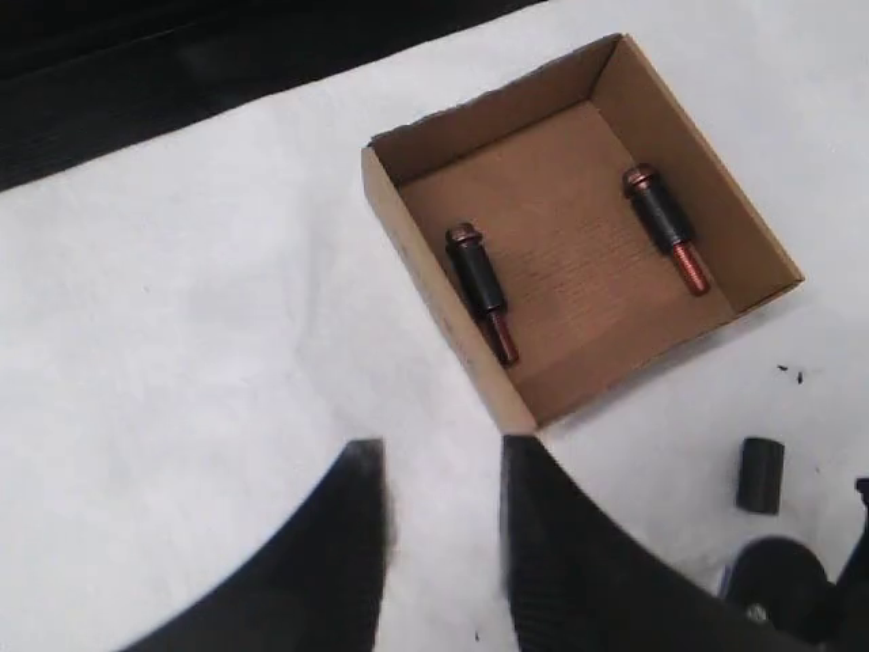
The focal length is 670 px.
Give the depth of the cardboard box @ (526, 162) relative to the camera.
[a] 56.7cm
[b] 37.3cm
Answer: [b] 37.3cm
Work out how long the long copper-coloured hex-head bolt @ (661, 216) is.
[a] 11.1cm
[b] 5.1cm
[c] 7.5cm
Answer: [c] 7.5cm
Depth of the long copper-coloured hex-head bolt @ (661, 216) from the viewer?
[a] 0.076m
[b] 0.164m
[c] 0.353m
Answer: [c] 0.353m
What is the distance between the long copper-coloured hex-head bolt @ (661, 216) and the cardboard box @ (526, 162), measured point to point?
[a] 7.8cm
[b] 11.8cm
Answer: [a] 7.8cm
